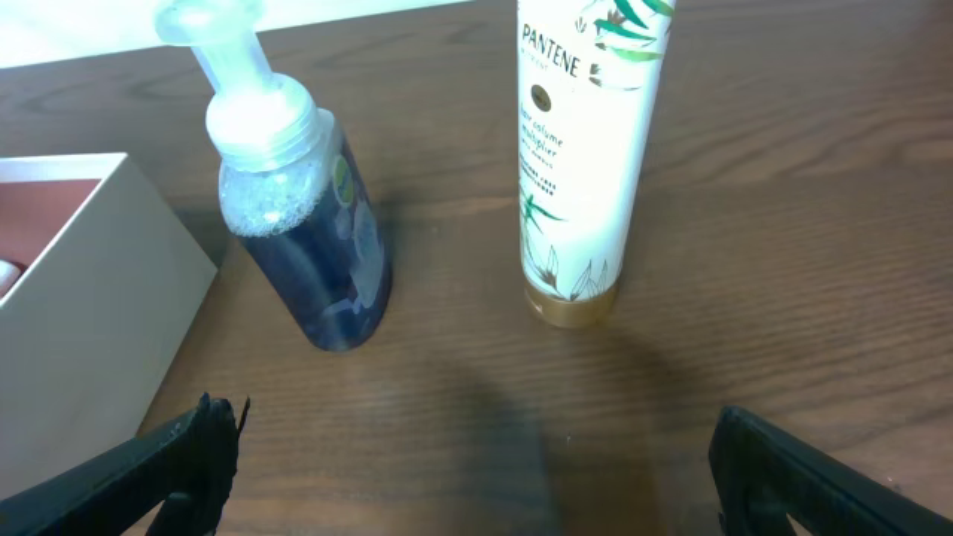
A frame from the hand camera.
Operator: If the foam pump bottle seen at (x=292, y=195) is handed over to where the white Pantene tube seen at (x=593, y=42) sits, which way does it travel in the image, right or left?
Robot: right
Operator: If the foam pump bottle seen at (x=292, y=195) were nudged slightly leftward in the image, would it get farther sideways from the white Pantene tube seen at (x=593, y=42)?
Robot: yes
